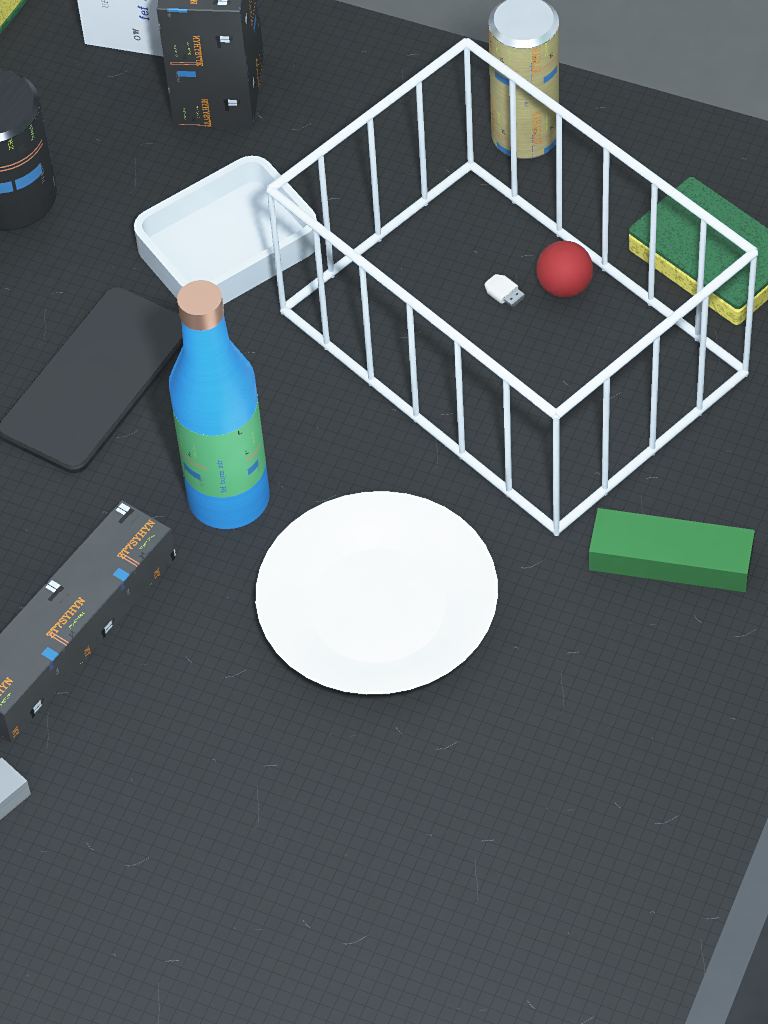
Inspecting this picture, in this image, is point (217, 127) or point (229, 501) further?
point (217, 127)

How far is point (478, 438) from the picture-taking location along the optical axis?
239.6 centimetres

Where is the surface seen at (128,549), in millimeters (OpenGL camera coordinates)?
(-181, -27, -2308)

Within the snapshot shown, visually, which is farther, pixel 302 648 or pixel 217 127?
pixel 217 127

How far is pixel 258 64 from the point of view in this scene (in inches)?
102.03

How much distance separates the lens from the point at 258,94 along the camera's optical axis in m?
2.598

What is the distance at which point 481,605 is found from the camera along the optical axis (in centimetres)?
229.2

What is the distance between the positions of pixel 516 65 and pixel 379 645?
471mm

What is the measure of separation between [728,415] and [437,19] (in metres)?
1.164

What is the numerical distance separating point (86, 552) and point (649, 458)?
1.363 ft

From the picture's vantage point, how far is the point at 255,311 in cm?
247.3

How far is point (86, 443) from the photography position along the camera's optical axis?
2.399 metres

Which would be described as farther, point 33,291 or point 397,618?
point 33,291

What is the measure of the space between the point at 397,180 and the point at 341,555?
35.6 centimetres

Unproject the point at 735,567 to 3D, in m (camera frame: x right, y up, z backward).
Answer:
(0.247, -0.039, -2.293)

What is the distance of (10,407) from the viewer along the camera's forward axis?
2.432 meters

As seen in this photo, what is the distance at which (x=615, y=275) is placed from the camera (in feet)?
8.100
